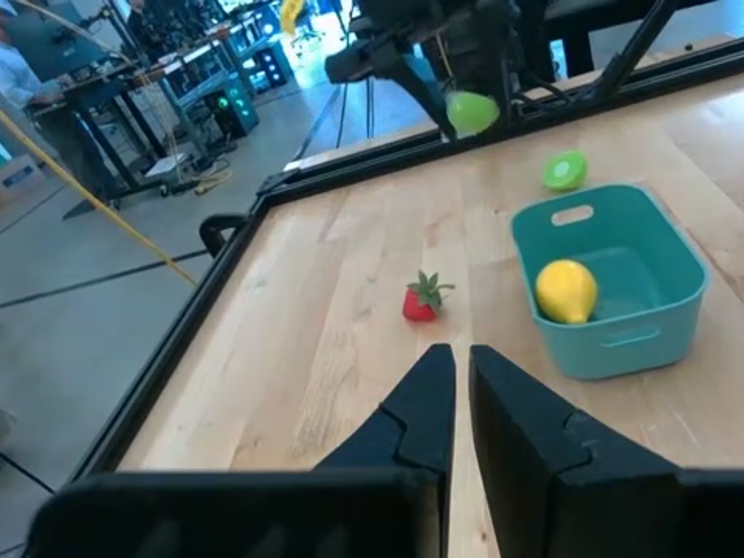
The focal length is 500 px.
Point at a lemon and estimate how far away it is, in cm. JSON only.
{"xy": [566, 284], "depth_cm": 34.9}
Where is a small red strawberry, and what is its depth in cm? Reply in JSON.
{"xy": [422, 301], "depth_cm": 41.4}
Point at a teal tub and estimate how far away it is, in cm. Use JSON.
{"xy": [602, 227], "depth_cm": 41.0}
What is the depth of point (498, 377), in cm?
8.8
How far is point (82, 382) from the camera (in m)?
2.10
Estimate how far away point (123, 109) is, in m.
3.73
